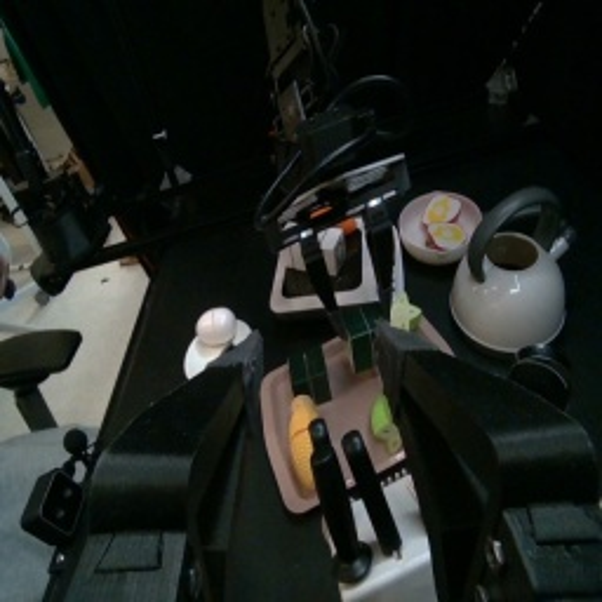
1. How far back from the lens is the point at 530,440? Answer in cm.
Approximately 7.5 centimeters.
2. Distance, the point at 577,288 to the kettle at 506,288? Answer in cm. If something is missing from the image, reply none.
Approximately 12.4 centimeters.
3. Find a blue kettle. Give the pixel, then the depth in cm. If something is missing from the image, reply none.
none
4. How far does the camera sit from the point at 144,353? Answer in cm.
Approximately 55.9 centimeters.
